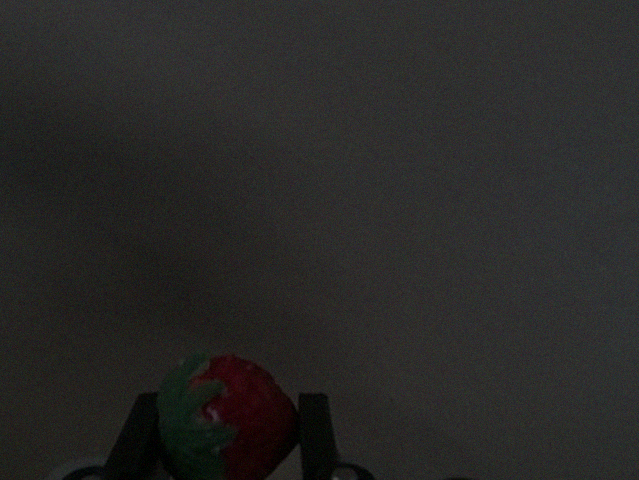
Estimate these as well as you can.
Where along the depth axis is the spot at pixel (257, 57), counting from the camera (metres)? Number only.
0.236
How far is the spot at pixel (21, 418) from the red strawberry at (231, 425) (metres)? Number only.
0.157
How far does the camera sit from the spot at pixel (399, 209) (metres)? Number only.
0.233
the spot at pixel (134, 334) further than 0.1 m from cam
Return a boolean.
true
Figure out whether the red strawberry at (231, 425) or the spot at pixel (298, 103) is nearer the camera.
red strawberry at (231, 425)
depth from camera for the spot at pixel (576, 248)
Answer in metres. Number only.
0.226
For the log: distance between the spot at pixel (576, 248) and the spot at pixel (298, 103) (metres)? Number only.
0.112
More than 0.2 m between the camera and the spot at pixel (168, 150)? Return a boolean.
true
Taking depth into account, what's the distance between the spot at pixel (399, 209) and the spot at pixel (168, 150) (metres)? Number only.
0.092
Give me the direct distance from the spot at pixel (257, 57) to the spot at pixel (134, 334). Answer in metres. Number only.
0.119
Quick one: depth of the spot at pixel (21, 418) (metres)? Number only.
0.254
